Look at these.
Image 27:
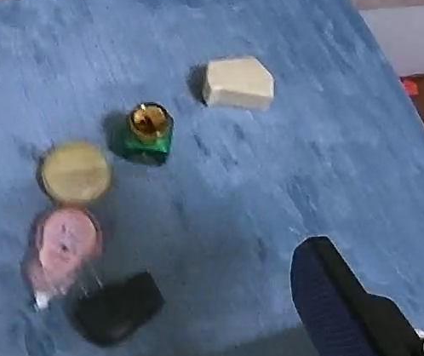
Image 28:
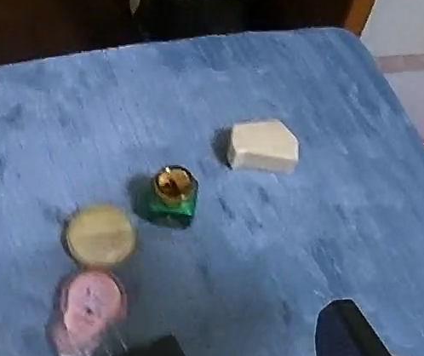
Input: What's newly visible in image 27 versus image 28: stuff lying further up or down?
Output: Down
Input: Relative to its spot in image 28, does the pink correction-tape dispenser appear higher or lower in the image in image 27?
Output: Higher
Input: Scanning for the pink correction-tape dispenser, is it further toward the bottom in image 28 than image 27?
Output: Yes
